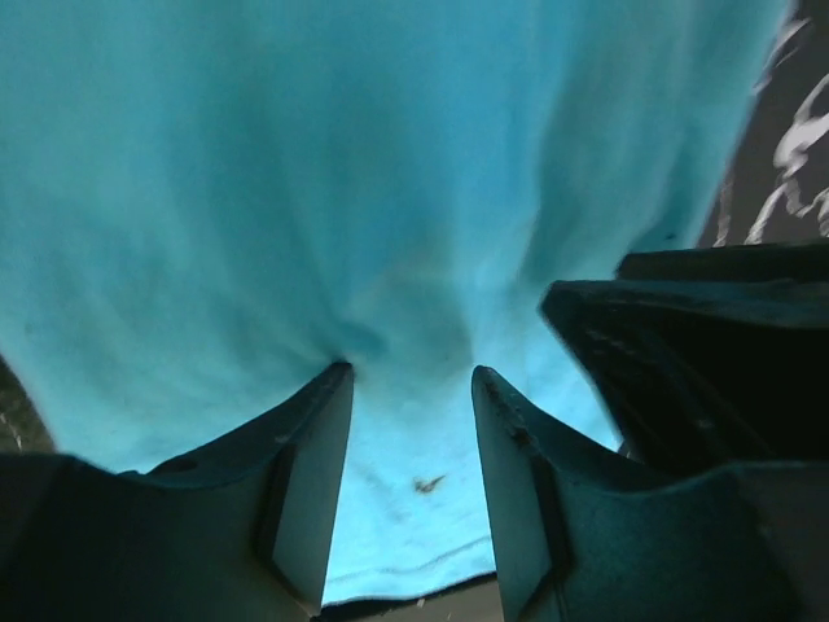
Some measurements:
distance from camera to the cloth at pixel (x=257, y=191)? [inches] 4.4 in from the camera.
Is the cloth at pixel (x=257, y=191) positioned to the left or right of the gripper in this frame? left
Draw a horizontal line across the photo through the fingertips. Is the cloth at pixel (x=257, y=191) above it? Yes.
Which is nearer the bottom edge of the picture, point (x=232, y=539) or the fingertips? Point (x=232, y=539) is nearer the bottom of the picture than the fingertips.
